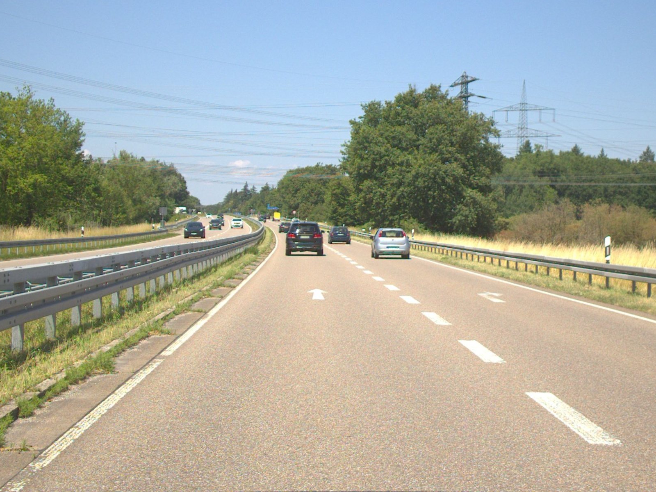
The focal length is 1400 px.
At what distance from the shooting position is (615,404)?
1240 cm

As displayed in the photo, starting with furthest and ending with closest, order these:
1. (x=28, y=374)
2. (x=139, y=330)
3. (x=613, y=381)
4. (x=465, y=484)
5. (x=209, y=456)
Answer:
(x=139, y=330)
(x=613, y=381)
(x=28, y=374)
(x=209, y=456)
(x=465, y=484)

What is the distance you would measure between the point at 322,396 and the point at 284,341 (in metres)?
6.04

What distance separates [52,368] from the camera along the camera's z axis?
1375 cm

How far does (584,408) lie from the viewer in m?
12.0

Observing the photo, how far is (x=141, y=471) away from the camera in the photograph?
8681 millimetres

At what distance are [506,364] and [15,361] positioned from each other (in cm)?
543

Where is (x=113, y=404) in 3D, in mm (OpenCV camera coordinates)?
(-1814, 1327, 11892)

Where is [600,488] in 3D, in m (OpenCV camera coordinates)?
(1.62, 1.43, 8.33)

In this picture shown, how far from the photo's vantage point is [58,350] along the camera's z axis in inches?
638

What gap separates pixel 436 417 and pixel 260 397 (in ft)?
6.29

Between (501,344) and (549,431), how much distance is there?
7.95m

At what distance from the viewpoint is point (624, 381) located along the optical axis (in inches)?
557

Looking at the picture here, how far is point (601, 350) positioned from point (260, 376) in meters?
5.53

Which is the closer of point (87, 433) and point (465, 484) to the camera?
point (465, 484)

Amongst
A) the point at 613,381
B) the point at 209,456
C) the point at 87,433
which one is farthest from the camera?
the point at 613,381

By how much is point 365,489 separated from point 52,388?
4755 millimetres

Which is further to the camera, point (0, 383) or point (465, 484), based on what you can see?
point (0, 383)

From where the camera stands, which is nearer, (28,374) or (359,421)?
(359,421)

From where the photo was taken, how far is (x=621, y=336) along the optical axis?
20187mm

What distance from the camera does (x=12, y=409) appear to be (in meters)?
10.8

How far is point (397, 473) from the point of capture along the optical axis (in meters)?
8.68

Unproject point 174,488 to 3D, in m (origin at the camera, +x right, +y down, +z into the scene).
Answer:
(-0.89, 1.40, 8.17)
